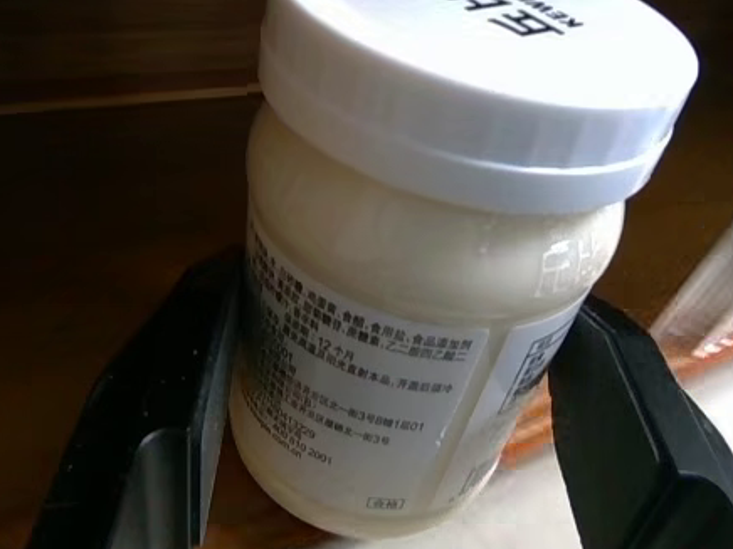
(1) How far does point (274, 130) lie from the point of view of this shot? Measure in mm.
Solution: 78 millimetres.
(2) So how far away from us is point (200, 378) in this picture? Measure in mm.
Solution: 76 millimetres.
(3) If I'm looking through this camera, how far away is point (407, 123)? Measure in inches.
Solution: 2.5 inches.
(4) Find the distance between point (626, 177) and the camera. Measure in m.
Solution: 0.070 metres.
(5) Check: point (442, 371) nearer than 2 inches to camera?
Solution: No.
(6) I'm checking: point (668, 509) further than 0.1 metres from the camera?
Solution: No.
